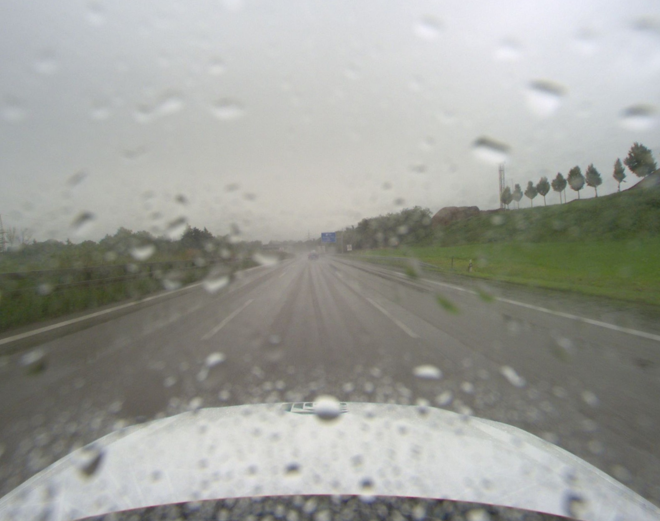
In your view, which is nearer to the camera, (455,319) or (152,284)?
(455,319)

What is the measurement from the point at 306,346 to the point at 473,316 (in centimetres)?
449

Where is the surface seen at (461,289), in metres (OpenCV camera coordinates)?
(4.97, 1.08, 15.94)

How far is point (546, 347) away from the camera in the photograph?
642 cm

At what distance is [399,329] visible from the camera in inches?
313

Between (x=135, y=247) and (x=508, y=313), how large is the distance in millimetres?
13951

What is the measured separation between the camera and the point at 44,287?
995cm

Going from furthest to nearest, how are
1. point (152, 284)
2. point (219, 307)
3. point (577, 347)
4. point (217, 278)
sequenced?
point (217, 278), point (152, 284), point (219, 307), point (577, 347)

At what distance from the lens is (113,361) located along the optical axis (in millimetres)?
5576

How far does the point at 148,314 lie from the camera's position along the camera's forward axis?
10229 millimetres

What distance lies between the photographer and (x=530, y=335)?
7.22 meters

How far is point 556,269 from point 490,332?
62.1ft

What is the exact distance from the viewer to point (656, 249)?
27643mm

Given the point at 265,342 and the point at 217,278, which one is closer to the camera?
the point at 265,342

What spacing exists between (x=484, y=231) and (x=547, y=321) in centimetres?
7041

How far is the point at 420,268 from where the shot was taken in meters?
33.2

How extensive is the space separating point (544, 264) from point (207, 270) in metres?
20.9

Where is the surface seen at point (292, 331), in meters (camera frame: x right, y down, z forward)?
(-0.74, 1.32, 7.64)

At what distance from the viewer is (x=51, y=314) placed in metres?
9.81

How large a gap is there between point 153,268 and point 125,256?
7.94 feet

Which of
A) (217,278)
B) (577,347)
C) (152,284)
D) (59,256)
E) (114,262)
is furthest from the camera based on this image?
(217,278)

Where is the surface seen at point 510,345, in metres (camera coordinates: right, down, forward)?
(2.84, 1.34, 6.67)

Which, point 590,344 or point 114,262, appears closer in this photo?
point 590,344
